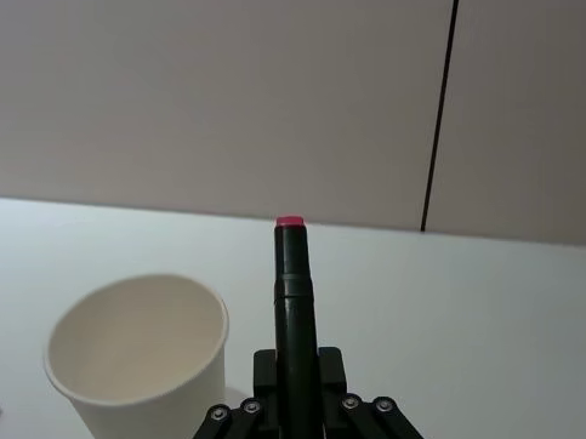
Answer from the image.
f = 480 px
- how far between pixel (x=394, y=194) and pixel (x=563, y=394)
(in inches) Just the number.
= 9.5
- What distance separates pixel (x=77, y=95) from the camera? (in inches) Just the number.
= 19.3
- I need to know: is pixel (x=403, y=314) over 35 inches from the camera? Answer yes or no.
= no
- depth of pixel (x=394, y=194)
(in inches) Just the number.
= 19.6
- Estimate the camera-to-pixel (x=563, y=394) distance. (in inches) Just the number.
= 12.6
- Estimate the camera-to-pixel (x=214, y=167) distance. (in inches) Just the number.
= 20.4
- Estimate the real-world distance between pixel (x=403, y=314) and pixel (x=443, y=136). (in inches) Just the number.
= 7.1
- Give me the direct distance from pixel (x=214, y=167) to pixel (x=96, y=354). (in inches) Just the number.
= 11.8
